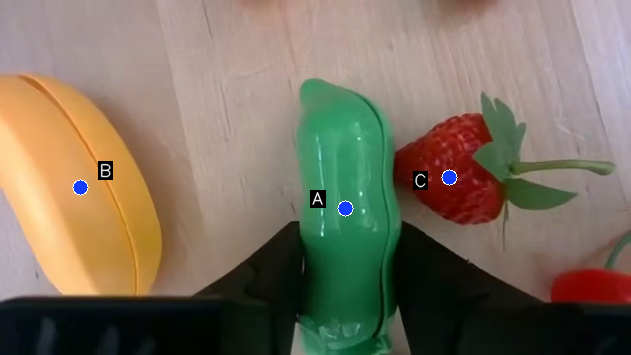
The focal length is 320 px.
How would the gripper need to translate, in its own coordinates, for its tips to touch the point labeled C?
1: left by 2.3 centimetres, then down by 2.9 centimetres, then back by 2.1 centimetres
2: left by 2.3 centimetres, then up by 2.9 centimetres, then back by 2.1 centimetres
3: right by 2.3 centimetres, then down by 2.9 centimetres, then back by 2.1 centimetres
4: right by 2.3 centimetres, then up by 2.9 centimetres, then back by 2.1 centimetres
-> 4: right by 2.3 centimetres, then up by 2.9 centimetres, then back by 2.1 centimetres
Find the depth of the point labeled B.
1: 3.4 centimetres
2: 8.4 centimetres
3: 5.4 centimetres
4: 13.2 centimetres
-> 2: 8.4 centimetres
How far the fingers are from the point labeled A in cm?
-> 2.9 centimetres
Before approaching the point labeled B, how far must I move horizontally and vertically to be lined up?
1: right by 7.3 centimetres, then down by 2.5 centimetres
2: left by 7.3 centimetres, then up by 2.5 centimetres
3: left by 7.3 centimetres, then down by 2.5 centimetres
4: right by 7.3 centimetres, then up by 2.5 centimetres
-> 2: left by 7.3 centimetres, then up by 2.5 centimetres
